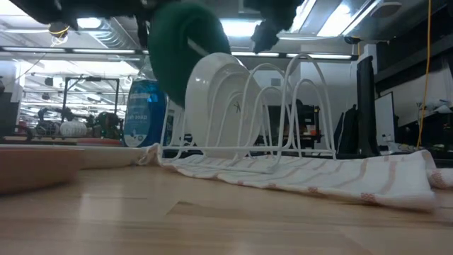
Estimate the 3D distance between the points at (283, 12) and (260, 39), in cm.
6.7
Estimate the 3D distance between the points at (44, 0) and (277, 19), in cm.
41.0
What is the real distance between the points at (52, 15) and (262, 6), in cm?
40.5
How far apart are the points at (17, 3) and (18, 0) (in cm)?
3.3
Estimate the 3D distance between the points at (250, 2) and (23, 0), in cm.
40.3
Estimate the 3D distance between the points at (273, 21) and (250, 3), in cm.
8.9
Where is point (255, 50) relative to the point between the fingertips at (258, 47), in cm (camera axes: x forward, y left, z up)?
1.8, 0.5, -0.1
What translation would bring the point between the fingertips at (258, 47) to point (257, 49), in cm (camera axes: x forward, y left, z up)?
1.9, 0.0, 0.1
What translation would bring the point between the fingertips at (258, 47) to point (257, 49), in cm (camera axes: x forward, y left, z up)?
2.0, -0.1, 0.1
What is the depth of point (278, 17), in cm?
43.7
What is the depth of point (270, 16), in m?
0.429
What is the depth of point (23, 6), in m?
0.401
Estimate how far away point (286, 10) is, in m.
0.426
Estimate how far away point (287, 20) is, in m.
0.431
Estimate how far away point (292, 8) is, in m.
0.420
